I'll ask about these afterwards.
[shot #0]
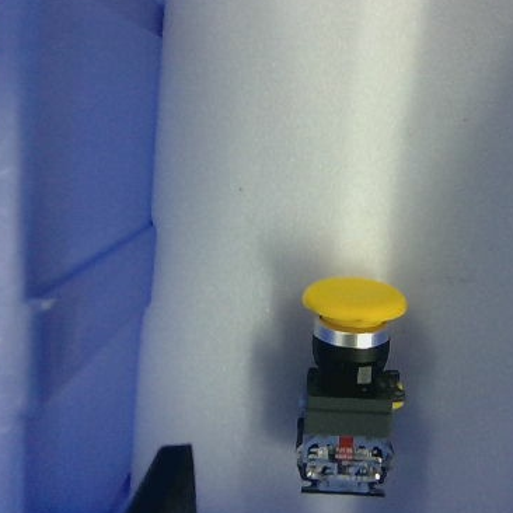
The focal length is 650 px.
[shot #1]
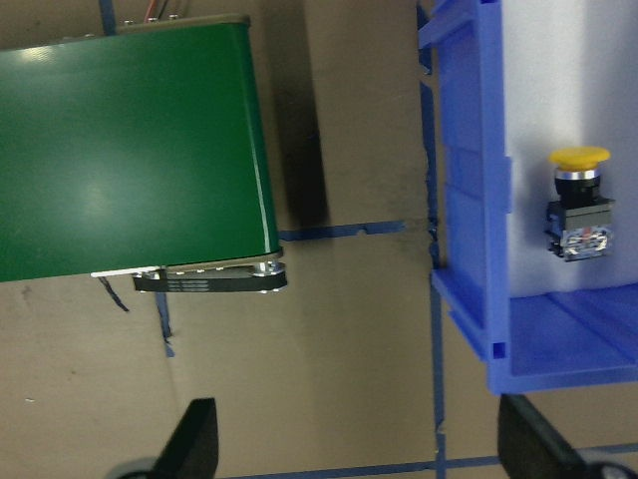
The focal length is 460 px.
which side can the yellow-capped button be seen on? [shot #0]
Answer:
right
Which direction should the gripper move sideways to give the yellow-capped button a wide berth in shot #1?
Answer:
left
